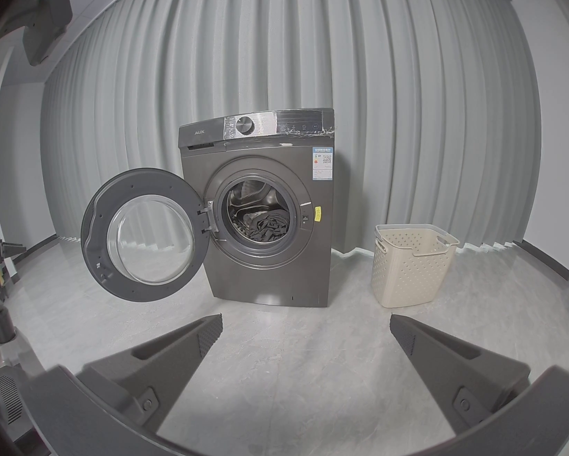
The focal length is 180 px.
For this image, determine the depth of the spot at x=291, y=360. Answer in cm. Tell me briefly.
Answer:
The depth is 58.7 centimeters.
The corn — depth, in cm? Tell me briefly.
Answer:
No corn in view, so I can't say.
The spot at x=324, y=174 vs the spot at x=399, y=280, which is nearer the lens? Tell me briefly.
Answer:
The spot at x=324, y=174 sits closer.
